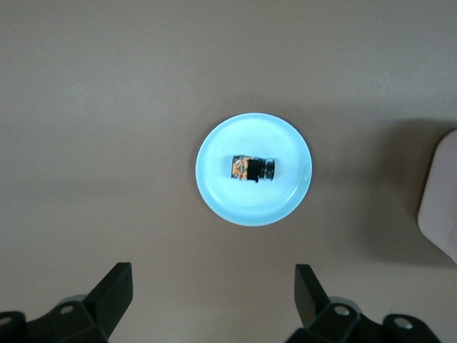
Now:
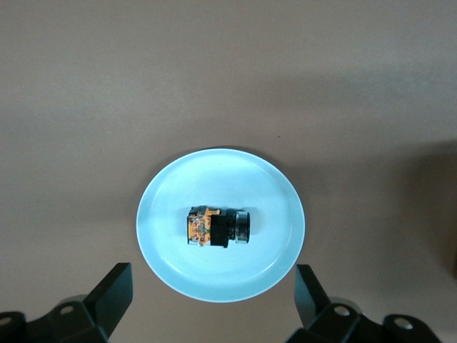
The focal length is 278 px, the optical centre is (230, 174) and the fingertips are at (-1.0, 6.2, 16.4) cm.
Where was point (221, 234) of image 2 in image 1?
[255, 172]
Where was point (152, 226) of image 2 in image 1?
[206, 167]
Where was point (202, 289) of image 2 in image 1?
[238, 215]
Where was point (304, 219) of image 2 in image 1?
[311, 167]
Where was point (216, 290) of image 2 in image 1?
[248, 216]
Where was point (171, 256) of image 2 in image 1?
[217, 190]
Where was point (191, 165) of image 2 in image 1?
[235, 125]
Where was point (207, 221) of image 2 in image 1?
[246, 163]
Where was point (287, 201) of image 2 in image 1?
[300, 154]
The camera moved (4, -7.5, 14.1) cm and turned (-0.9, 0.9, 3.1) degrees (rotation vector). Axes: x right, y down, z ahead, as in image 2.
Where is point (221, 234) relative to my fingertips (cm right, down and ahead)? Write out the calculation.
Match in image 1: (255, 172)
Lens distortion: small
Without the rotation = (255, 172) rotated by (0.9, -0.9, -3.1) degrees = (250, 166)
Parallax in y = 166 - 234 = -68 px
Pixels from centre = 166 - 174 = -8 px
Depth = (focal length · move down - pixels from centre · move ahead) / parallax = (278 · (-7.5) - (-8) · 14.1) / (-68) = (-2085 - (-112.8)) / (-68) = -1972.2 / (-68) = 29.0 cm
Right of the camera = (x - centre x) · depth / focal length = (221 - 230) · 29.0 / 278 = -0.9 cm
Down from the camera = (y - centre y) · depth / focal length = (234 - 174) · 29.0 / 278 = 6.3 cm
From the fingertips = (right, down, depth) - fingertips = (-0.9, 6.3, 29.0) - (-1.0, 6.2, 16.4) = (0.1, 0.1, 12.6) cm
Would closing now pinch that exact spot? no
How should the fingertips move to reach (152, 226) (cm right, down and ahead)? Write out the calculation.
Match in image 1: (206, 167)
Lens distortion: small
Without the rotation = (206, 167) rotated by (0.9, -0.9, -3.1) degrees = (201, 164)
Parallax in y = 164 - 226 = -62 px
Pixels from centre = 164 - 174 = -10 px
Depth = (focal length · move down - pixels from centre · move ahead) / parallax = (278 · (-7.5) - (-10) · 14.1) / (-62) = (-2085 - (-141)) / (-62) = -1944 / (-62) = 31.4 cm
Right of the camera = (x - centre x) · depth / focal length = (152 - 230) · 31.4 / 278 = -8.8 cm
Down from the camera = (y - centre y) · depth / focal length = (226 - 174) · 31.4 / 278 = 5.9 cm
From the fingertips = (right, down, depth) - fingertips = (-8.8, 5.9, 31.4) - (-1.0, 6.2, 16.4) = (-7.8, -0.3, 15.0) cm
Would closing now pinch that exact spot? no
